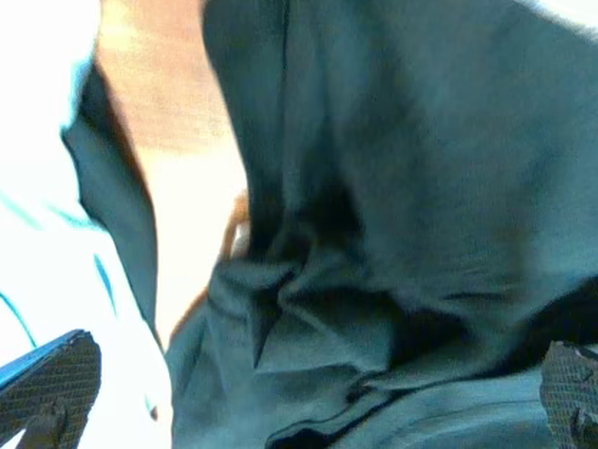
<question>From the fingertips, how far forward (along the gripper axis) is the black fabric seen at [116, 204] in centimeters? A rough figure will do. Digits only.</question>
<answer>9</answer>
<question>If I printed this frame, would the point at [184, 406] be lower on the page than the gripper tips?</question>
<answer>yes</answer>
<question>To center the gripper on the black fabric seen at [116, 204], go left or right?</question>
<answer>left</answer>
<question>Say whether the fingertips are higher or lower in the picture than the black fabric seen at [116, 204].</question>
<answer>lower</answer>
